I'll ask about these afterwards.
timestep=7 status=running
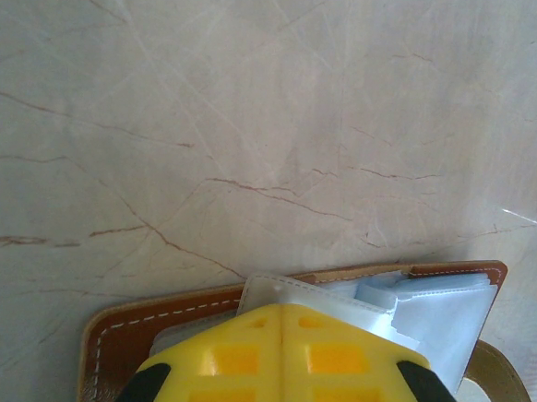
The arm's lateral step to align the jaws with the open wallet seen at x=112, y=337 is 3.4 centimeters to the left.
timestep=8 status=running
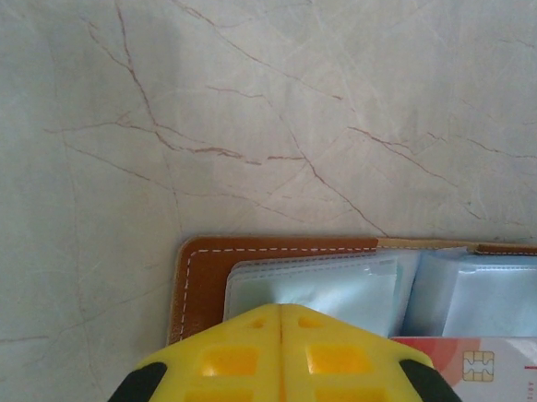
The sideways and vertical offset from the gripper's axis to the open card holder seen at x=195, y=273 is 2.0 centimeters to the left and 1.6 centimeters up.
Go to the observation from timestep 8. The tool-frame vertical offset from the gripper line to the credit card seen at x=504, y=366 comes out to 2.0 centimeters down.
